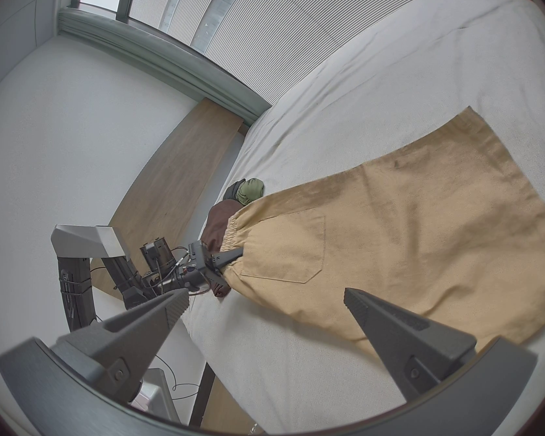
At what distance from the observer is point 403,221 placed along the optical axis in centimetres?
16.6

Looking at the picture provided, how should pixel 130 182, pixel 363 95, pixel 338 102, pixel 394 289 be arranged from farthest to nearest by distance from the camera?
pixel 130 182
pixel 338 102
pixel 363 95
pixel 394 289

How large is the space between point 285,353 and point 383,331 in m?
0.226

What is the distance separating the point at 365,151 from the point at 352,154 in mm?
30

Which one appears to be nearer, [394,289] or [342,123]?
[394,289]

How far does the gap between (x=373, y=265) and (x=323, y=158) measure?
26.7 centimetres

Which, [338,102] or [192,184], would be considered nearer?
[338,102]

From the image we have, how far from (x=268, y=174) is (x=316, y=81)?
55.4 cm

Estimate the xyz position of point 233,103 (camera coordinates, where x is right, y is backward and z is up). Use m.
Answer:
(-0.301, -1.139, 0.902)

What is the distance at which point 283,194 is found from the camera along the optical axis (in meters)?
0.312

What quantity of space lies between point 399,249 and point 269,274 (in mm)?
179

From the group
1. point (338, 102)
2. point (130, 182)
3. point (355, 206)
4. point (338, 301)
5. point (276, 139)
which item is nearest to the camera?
point (338, 301)

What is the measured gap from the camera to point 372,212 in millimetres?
201

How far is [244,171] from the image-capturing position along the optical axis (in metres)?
0.796

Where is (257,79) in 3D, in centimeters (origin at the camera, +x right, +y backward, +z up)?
(-10.3, -102.3, 103.2)

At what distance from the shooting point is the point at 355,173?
23.7 cm

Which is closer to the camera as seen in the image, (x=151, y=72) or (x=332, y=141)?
(x=332, y=141)

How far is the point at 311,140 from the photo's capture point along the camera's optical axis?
432 mm

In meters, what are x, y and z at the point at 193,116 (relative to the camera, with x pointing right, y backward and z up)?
(-0.578, -1.038, 0.739)

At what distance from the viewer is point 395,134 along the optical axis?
225 millimetres

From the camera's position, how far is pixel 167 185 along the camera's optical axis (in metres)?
0.867

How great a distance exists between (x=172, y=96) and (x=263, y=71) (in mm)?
765

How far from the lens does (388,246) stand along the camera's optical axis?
0.169 metres
